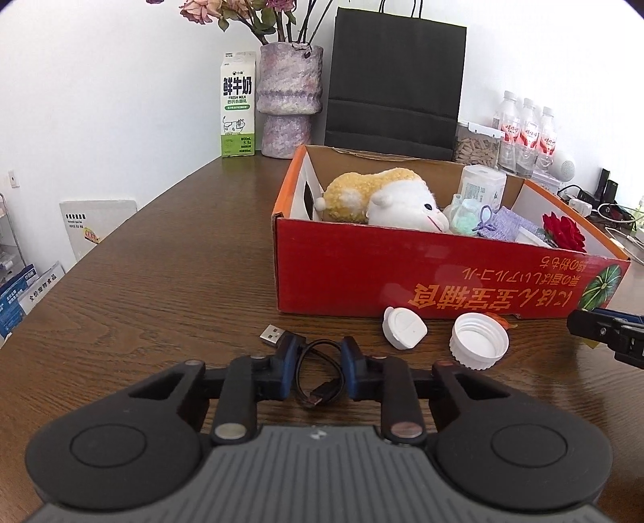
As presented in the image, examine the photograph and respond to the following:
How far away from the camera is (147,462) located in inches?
1.68

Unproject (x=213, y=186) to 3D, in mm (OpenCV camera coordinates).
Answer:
(-159, -124, 421)

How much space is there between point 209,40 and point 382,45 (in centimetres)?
40.5

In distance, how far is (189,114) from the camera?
0.626 metres

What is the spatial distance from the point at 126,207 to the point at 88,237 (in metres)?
0.265

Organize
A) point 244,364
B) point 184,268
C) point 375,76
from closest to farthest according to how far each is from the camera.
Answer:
point 244,364
point 184,268
point 375,76

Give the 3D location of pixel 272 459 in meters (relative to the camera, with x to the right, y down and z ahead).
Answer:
(-0.009, 0.037, 0.050)

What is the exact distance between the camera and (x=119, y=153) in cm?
68.8

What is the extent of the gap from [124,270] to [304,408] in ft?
0.671

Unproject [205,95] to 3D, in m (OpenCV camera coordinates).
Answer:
(-0.274, -0.419, 0.598)

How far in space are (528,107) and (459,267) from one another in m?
0.641

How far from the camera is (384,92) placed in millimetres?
480

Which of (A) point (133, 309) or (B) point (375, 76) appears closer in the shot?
(A) point (133, 309)

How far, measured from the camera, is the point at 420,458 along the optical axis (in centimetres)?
4.9

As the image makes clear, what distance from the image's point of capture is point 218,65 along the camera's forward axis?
1.824ft

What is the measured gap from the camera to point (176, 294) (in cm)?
21.2

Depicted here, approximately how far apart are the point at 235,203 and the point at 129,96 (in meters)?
0.610

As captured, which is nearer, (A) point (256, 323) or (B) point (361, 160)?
(A) point (256, 323)

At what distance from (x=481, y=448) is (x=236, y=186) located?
17.01 inches

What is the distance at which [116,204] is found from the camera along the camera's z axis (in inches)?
30.70

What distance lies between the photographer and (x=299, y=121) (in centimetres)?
53.7

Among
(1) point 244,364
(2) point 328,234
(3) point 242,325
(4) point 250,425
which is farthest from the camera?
(3) point 242,325

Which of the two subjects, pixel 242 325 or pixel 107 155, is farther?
pixel 107 155
